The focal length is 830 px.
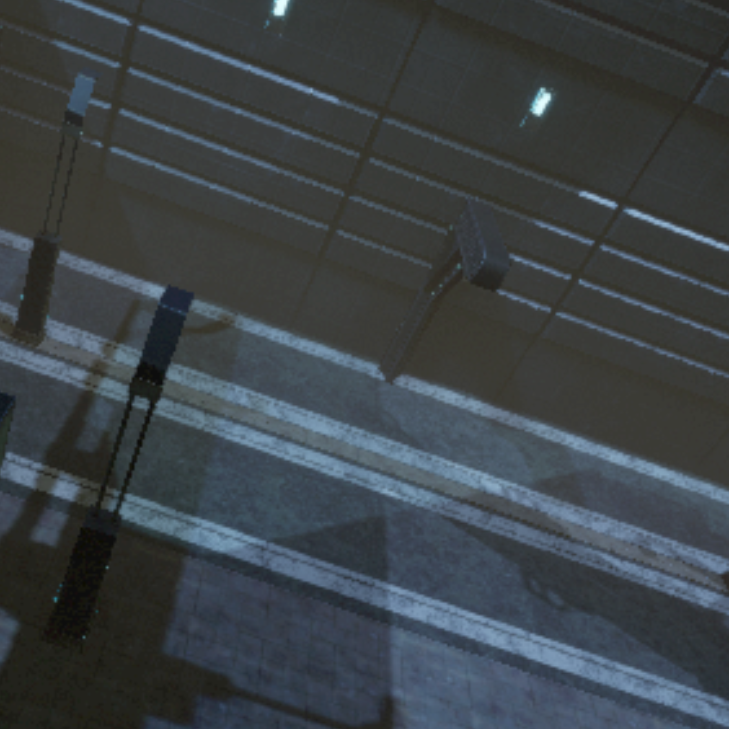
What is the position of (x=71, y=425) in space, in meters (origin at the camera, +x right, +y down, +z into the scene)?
(-5.86, 1.20, 15.71)

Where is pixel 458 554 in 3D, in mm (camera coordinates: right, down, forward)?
(1847, 4016, 17619)

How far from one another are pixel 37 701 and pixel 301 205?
45.8ft

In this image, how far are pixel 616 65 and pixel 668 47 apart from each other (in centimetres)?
102

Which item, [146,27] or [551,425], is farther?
[551,425]

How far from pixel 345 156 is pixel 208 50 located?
3.96 meters

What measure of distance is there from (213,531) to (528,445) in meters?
10.6

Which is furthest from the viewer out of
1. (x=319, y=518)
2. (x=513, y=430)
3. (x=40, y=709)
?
(x=513, y=430)

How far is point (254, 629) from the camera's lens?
43.9 ft

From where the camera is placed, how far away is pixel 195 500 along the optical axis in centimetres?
1545

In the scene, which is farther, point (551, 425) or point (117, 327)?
point (551, 425)

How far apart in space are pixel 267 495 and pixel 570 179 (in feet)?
35.2

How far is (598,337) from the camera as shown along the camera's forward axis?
23.1 meters

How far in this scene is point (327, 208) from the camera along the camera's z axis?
833 inches

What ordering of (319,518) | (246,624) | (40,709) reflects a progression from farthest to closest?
(319,518) > (246,624) > (40,709)

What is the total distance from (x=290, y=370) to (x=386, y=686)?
9.40 metres

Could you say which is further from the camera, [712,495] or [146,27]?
[712,495]

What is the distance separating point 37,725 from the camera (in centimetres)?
1016

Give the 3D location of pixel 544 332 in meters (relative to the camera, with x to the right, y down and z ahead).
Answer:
(4.38, -0.69, 23.03)

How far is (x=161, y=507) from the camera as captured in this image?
14861 mm

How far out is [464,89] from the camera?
20.2 metres

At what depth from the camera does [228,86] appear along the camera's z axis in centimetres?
1973

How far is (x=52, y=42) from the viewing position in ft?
62.6
